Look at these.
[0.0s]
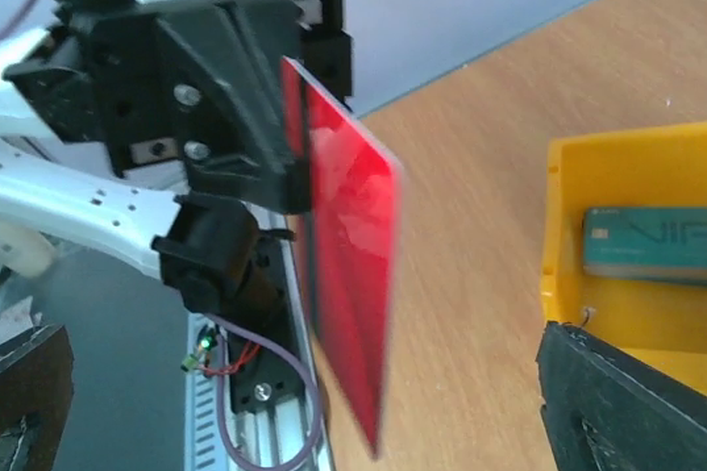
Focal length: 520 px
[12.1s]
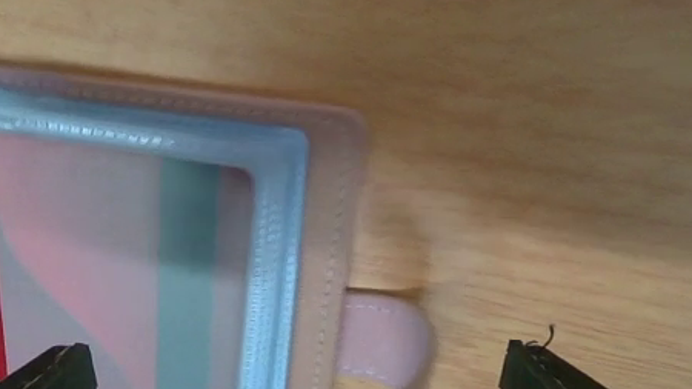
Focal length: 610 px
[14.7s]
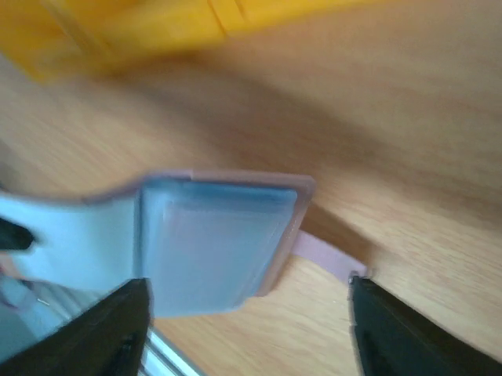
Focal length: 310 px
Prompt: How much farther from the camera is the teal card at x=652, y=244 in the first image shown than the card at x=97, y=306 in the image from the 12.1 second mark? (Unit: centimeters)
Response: 25.2 cm

